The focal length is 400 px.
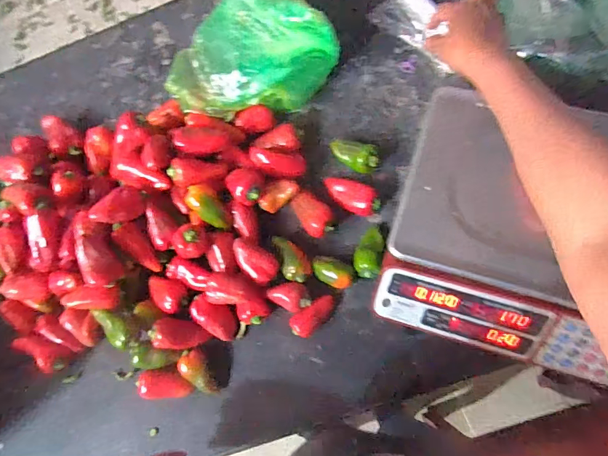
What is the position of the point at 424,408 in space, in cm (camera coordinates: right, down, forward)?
(37.2, 55.9, 121.1)

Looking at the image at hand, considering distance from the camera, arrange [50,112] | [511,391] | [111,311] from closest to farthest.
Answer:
[111,311]
[50,112]
[511,391]

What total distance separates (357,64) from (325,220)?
0.886 feet

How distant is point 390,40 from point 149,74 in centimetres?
40.3

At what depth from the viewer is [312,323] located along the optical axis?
579 mm

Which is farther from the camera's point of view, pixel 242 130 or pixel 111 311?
pixel 242 130

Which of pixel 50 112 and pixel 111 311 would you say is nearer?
pixel 111 311

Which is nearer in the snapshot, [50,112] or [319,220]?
[319,220]

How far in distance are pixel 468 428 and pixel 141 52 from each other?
131.4 centimetres

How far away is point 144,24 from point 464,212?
615 millimetres

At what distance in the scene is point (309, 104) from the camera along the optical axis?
662 mm

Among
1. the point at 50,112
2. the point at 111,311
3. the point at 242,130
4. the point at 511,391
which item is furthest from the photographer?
the point at 511,391

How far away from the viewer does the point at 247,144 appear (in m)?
0.639

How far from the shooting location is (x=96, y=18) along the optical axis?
5.230 feet

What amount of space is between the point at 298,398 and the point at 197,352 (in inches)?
6.59

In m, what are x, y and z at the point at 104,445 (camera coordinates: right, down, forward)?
(-0.315, 0.345, 0.601)

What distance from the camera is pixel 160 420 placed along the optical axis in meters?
0.594

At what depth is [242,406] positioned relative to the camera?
0.592 m

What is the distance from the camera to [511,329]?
51.3cm

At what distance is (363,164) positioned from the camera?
606mm

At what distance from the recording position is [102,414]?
0.610 meters

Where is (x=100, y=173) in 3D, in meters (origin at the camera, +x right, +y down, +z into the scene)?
(-0.338, -0.087, 0.666)

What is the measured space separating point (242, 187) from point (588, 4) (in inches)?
22.71
